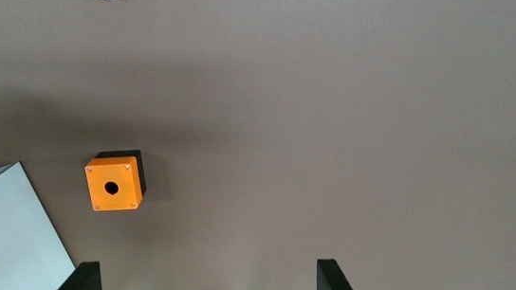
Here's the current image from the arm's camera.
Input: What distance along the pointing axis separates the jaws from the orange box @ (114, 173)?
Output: ~0.402 meters.
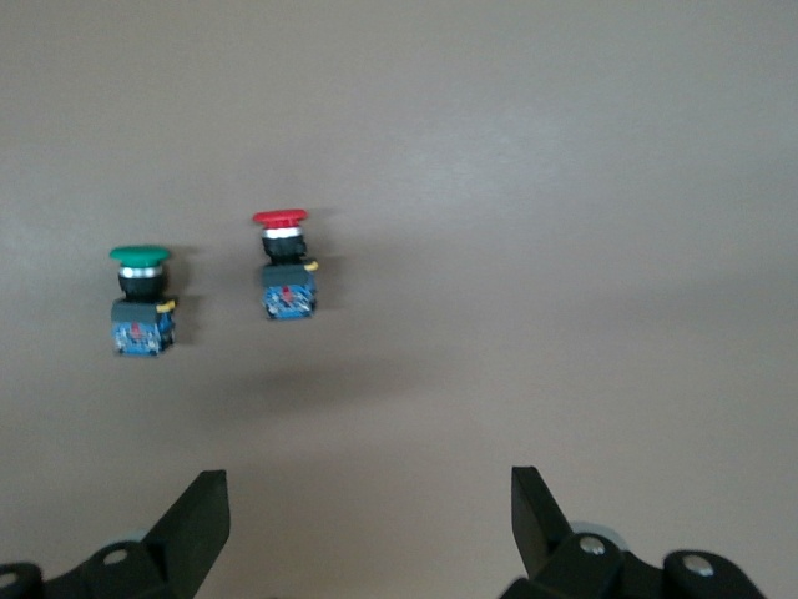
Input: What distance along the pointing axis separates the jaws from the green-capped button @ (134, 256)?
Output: ~0.190 meters.
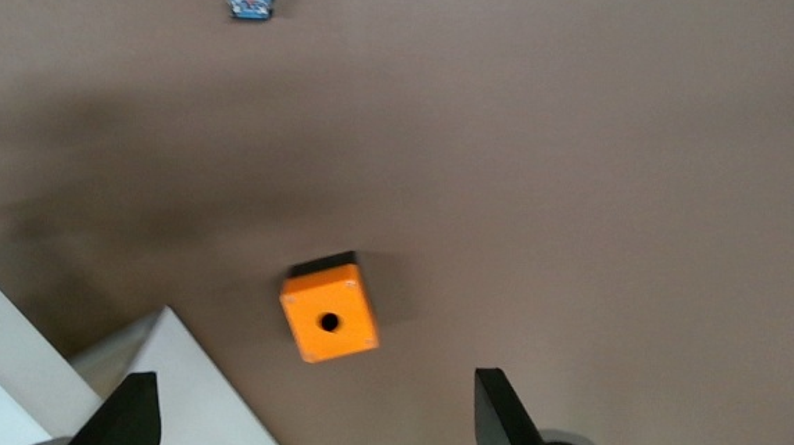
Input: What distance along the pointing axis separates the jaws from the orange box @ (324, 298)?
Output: ~0.334 meters.
